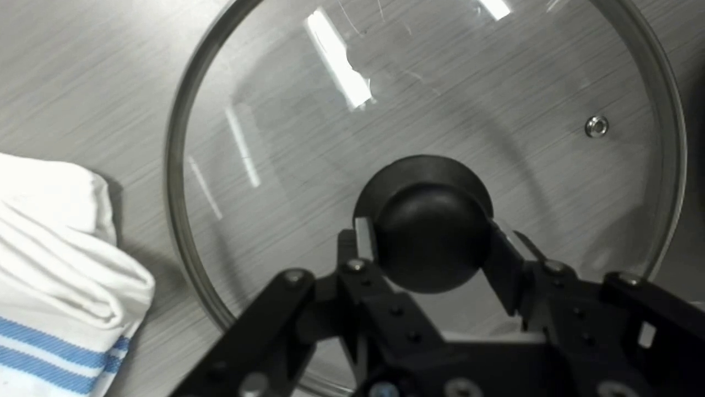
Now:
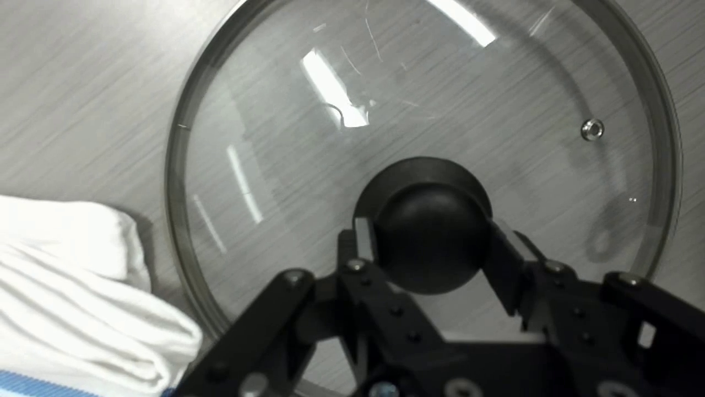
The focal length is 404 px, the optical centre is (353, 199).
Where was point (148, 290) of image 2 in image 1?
[114, 244]
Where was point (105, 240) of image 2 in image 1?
[79, 196]
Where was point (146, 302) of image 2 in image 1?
[109, 253]
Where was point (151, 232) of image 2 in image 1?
[121, 195]
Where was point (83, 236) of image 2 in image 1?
[60, 191]
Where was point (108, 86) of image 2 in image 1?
[96, 64]
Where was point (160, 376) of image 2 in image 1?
[113, 315]
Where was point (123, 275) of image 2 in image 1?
[92, 229]
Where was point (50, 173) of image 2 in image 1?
[38, 136]
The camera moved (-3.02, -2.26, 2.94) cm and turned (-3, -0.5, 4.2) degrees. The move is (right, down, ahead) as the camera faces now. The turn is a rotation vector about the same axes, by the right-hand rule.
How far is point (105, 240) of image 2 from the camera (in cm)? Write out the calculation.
Match in image 1: (79, 196)
Lens distortion: small
Corrected for the turn = (79, 196) rotated by (3, 0.5, -4.2) degrees = (84, 195)
Parallax in y = 195 − 240 = -45 px
Pixels from centre = 195 − 199 = -4 px
Depth = (focal length × move down − pixels from centre × move ahead) ÷ parallax = (404 × (-2.26) − (-4) × 2.94) ÷ (-45) = (-913.04 − (-11.76)) ÷ (-45) = -901.28 ÷ (-45) = 20.0 cm
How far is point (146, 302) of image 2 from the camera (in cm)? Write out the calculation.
Match in image 1: (109, 253)
Lens distortion: small
Corrected for the turn = (109, 253) rotated by (3, 0.5, -4.2) degrees = (119, 249)
Parallax in y = 249 − 302 = -53 px
Pixels from centre = 249 − 199 = 50 px
Depth = (focal length × move down − pixels from centre × move ahead) ÷ parallax = (404 × (-2.26) − 50 × 2.94) ÷ (-53) = (-913.04 − 147) ÷ (-53) = -1060.04 ÷ (-53) = 20.0 cm
